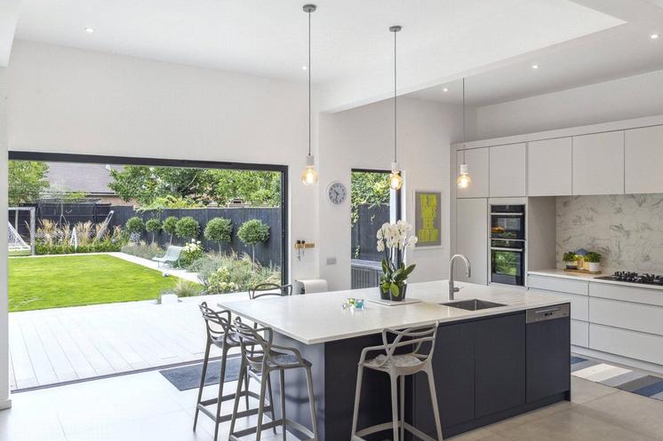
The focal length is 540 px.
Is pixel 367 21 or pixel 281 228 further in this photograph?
pixel 281 228

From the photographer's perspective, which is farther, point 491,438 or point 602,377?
point 602,377

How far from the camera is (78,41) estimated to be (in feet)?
15.0

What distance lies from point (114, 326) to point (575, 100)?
5510 millimetres

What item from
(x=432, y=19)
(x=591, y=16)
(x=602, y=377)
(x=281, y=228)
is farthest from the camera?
(x=281, y=228)

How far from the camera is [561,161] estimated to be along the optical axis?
18.9 feet

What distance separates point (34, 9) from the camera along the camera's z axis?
12.6ft

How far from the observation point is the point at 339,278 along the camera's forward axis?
20.5ft

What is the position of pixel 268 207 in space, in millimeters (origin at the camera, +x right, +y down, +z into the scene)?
(-693, -148, 5962)

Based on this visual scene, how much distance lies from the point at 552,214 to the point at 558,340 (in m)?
2.57

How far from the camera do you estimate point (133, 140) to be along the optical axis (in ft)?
16.6

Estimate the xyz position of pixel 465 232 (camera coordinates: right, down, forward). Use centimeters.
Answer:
(174, 16, 693)

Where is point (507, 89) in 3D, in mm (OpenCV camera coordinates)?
(2035, -1523, 6152)

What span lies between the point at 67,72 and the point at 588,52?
4.60 metres

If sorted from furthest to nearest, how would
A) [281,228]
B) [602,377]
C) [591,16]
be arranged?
1. [281,228]
2. [602,377]
3. [591,16]

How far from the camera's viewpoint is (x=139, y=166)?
17.1 ft

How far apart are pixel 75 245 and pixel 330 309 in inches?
105

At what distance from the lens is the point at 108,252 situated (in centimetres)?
517

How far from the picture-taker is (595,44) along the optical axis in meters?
4.45

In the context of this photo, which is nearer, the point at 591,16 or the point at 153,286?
the point at 591,16

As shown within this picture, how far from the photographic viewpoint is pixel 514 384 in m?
3.90

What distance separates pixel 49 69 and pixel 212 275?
247cm

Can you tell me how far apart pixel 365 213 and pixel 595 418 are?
11.6ft
